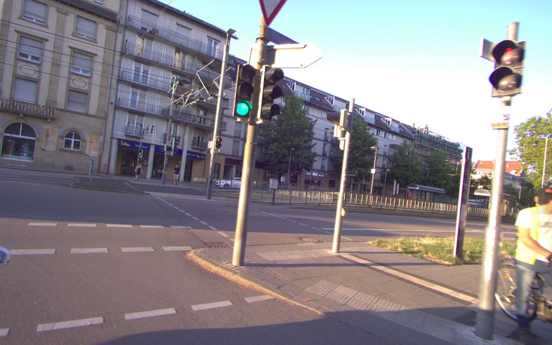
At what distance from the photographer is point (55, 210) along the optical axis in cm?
737

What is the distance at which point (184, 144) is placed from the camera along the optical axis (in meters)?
34.7

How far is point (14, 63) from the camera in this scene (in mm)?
25381

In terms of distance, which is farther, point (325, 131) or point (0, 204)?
point (325, 131)

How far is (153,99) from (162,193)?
20.6 m

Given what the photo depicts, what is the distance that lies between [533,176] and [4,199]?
60.0 m

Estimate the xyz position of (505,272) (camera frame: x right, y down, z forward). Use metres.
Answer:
(3.09, 1.20, 3.84)

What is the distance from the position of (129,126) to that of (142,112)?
2025 mm

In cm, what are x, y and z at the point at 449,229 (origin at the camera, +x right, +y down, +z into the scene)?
(1061, 290, 1745)

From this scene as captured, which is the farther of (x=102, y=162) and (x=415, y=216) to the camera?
(x=102, y=162)

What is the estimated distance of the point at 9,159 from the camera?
25857 millimetres

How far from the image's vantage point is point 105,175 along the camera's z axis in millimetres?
29747

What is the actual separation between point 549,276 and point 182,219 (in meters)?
8.22

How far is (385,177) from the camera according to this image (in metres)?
60.7

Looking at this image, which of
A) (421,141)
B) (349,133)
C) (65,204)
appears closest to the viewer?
(349,133)

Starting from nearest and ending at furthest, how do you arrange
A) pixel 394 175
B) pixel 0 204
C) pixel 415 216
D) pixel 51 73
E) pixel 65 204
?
pixel 0 204
pixel 65 204
pixel 415 216
pixel 51 73
pixel 394 175

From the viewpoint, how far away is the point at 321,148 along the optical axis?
173 feet

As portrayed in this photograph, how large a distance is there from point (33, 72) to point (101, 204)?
2581cm

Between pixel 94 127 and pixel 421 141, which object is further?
pixel 421 141

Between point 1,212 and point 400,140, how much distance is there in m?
71.3

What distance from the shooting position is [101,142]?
29410mm

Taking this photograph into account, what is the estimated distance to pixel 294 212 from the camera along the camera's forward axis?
15.2m

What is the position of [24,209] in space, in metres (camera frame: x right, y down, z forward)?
(-6.31, 0.69, 7.07)
